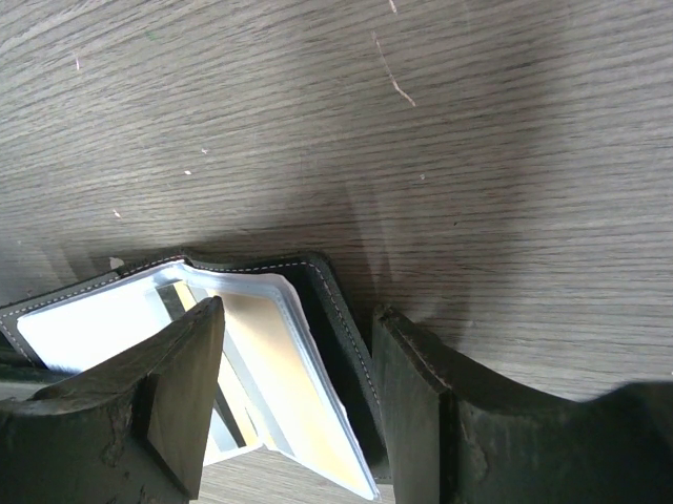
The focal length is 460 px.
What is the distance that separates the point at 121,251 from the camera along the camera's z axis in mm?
185

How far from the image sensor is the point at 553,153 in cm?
10.9

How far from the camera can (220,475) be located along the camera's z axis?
0.816 feet

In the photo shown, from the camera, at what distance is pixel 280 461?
0.218 metres

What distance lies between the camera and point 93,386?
7.4 cm

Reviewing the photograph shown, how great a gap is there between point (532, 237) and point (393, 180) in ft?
0.128

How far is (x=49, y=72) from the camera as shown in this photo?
0.497ft

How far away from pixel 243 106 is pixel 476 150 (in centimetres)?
6.6

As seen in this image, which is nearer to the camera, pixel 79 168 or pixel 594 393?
pixel 594 393

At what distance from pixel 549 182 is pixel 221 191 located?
0.097 meters

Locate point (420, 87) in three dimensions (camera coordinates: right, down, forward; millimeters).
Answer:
(20, -40, 112)

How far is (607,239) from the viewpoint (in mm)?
115

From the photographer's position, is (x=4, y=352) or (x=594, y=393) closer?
(x=594, y=393)

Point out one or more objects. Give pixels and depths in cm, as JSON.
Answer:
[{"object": "golden card", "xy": [285, 357], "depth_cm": 15.2}, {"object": "stitched cover", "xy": [334, 305], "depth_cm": 14.4}]

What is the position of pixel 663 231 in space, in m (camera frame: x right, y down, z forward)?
(0.075, -0.005, 0.109)

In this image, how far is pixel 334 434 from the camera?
6.18 inches

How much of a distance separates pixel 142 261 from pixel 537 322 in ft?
0.471

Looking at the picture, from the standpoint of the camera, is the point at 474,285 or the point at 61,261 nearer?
the point at 474,285
